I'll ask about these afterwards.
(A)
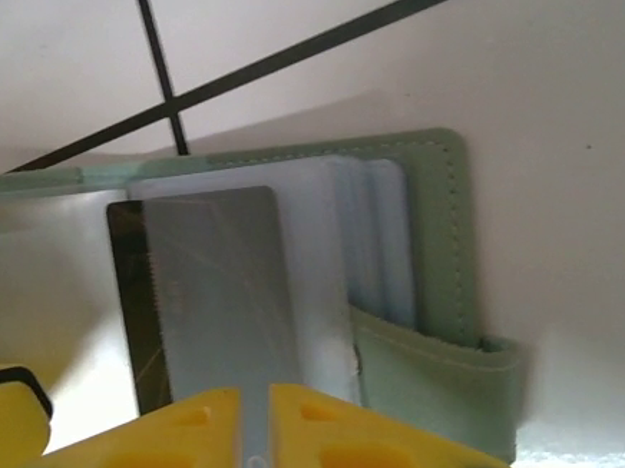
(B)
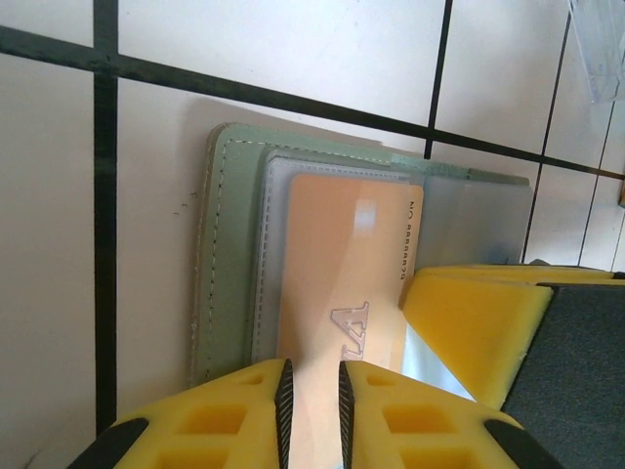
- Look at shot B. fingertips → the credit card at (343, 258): 3.2 cm.
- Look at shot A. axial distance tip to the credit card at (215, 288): 4.2 cm.
